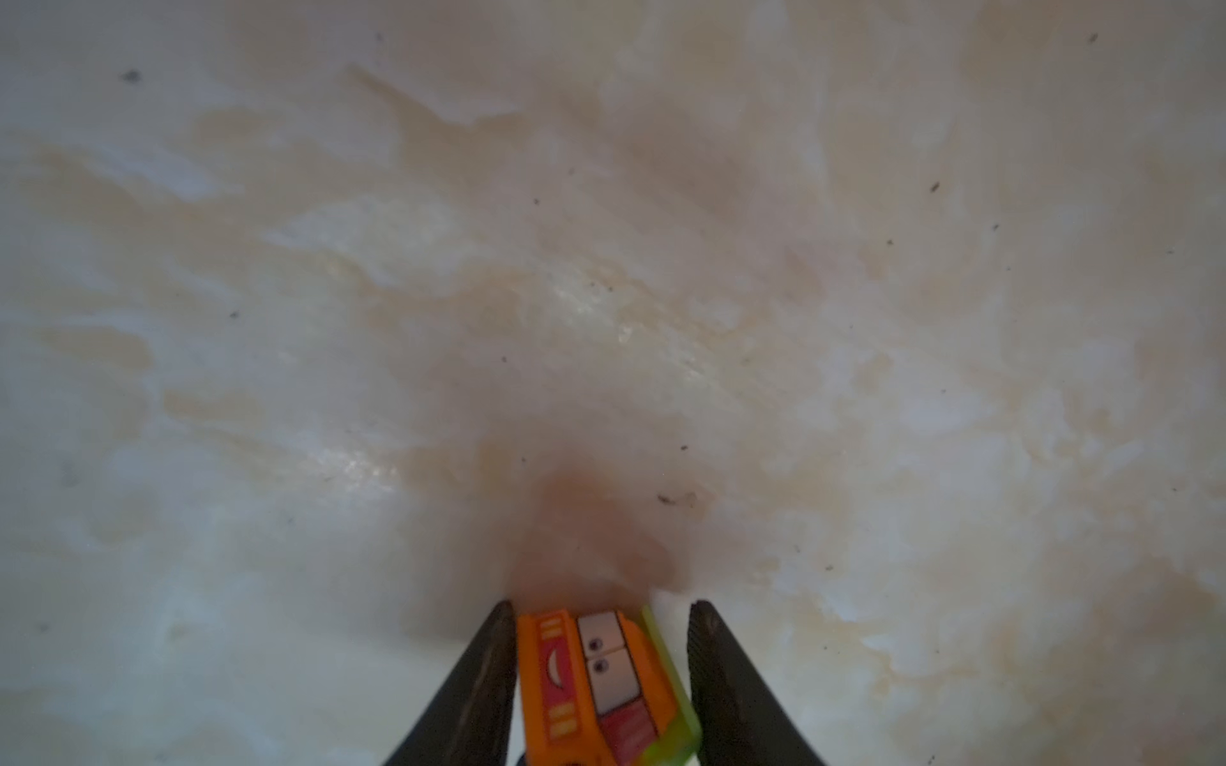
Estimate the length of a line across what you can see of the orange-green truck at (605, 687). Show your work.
Real size ≈ 2.9 cm
Edges: (521, 687), (677, 687)
Size in the image = 677 - 521 = 156 px
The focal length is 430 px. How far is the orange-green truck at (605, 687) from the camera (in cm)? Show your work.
Distance from the camera = focal length * real size / size in the image = 430 * 2.9 / 156 = 8.0 cm
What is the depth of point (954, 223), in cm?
9.2
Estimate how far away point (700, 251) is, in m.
0.083
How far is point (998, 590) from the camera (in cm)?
12.7
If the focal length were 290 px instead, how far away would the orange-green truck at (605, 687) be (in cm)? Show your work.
Distance from the camera = focal length * real size / size in the image = 290 * 2.9 / 156 = 5.4 cm
